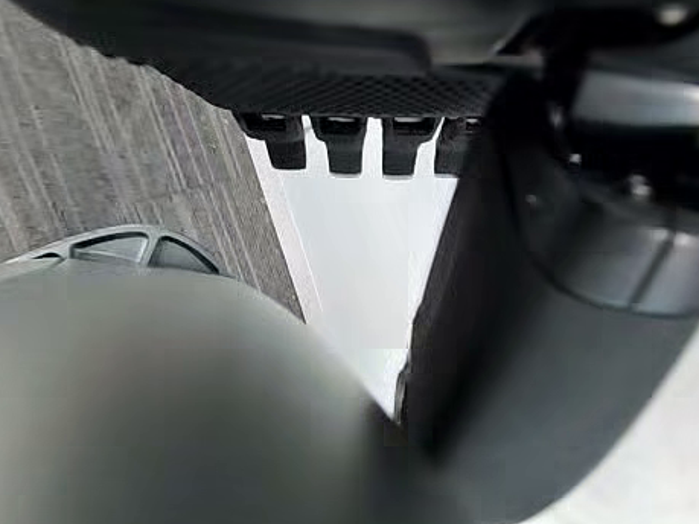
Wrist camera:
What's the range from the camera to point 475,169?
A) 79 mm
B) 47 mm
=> B)
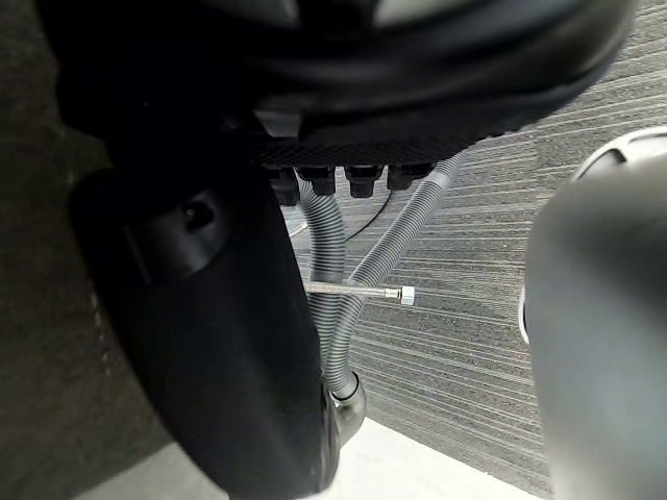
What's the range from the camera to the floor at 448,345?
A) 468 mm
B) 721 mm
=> B)
